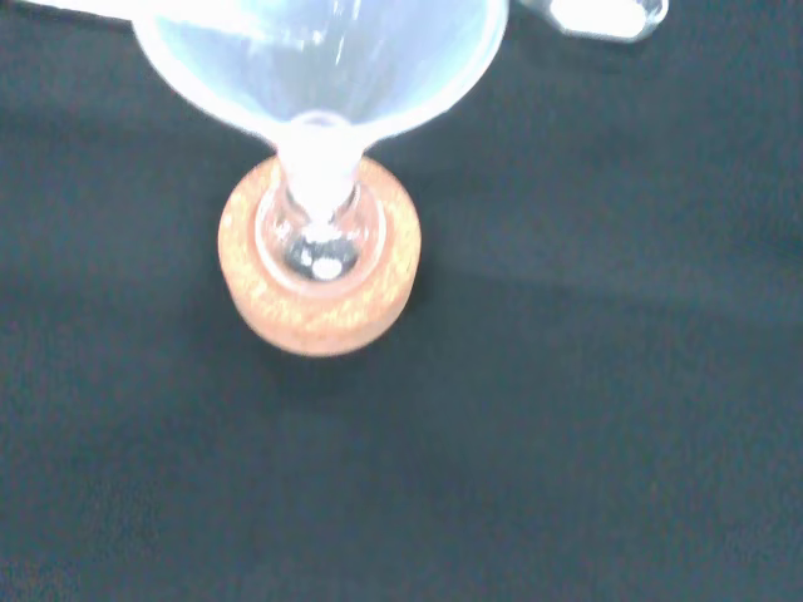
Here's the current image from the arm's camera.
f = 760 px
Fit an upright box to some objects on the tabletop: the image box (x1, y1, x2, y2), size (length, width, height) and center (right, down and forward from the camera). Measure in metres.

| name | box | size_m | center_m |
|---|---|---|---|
| cork ring stand | [218, 158, 420, 356] | [0.076, 0.073, 0.032] | [-0.032, -0.016, 0.309] |

